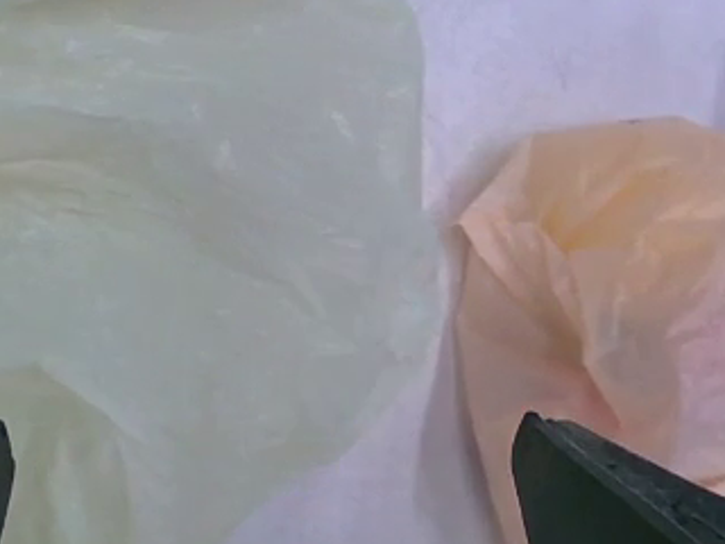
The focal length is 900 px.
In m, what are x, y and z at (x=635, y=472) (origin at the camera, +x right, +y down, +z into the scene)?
(0.034, 0.025, 0.114)

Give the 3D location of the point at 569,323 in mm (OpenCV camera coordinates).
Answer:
(82, 21, 367)

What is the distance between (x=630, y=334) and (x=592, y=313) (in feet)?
0.06

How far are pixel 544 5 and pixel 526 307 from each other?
0.14 meters

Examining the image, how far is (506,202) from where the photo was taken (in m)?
0.39

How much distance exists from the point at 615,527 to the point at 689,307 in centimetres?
22.7

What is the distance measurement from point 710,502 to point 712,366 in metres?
0.23

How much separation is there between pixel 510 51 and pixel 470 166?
56 mm

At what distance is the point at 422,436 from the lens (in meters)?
0.42

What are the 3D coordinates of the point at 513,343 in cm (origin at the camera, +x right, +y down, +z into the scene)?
(6.5, 3.1, 39.7)

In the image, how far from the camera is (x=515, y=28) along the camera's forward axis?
16.68 inches

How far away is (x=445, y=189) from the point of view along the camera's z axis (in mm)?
415

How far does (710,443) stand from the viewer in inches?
12.57

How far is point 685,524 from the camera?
0.10 meters

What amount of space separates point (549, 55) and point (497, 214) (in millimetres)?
92

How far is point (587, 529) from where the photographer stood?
0.12 metres

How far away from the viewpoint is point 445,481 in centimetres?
43.1

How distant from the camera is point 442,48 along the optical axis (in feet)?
1.34
